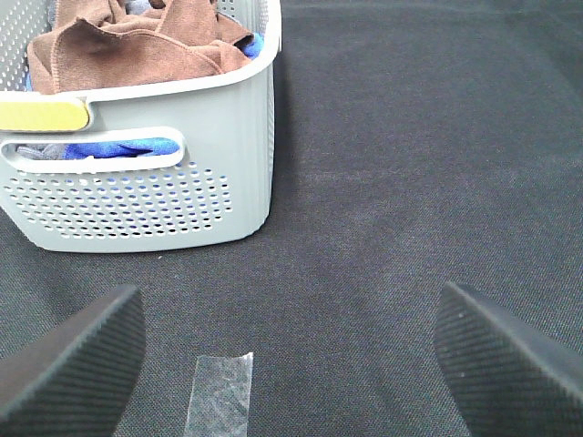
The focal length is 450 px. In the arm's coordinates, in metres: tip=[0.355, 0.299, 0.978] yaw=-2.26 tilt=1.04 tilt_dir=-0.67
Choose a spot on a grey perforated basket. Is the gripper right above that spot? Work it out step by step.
Grey perforated basket: at (210, 182)
Where the gripper would land: below the image
Error right in the image ≈ -0.064 m
Error up in the image ≈ 0.181 m
Image right, in the arm's axes = (cos(yaw), sin(yaw)) = (cos(-2.26), sin(-2.26)) = (-0.636, -0.772)
Image up, in the arm's axes = (-sin(yaw), cos(yaw)) = (0.772, -0.636)
Move = error right × image right + error up × image up = -0.064 × (-0.636, -0.772) + 0.181 × (0.772, -0.636) = (0.180, -0.066) m
Target = tip + move = (0.355, 0.299) + (0.180, -0.066) = (0.535, 0.233) m
Distance to move = √(0.180² + (-0.066)²) = 0.192 m
Lined up (within 0.02 m)? 0.192 ≥ 0.02, so no
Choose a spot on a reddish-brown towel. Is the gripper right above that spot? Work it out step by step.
Reddish-brown towel: at (147, 41)
Where the gripper would land: below the image
Error right in the image ≈ -0.143 m
Error up in the image ≈ 0.355 m
Image right, in the arm's axes = (cos(yaw), sin(yaw)) = (cos(-2.26), sin(-2.26)) = (-0.636, -0.772)
Image up, in the arm's axes = (-sin(yaw), cos(yaw)) = (0.772, -0.636)
Move = error right × image right + error up × image up = -0.143 × (-0.636, -0.772) + 0.355 × (0.772, -0.636) = (0.365, -0.115) m
Target = tip + move = (0.355, 0.299) + (0.365, -0.115) = (0.720, 0.184) m
Distance to move = √(0.365² + (-0.115)²) = 0.383 m
Lined up (within 0.02 m)? 0.383 ≥ 0.02, so no
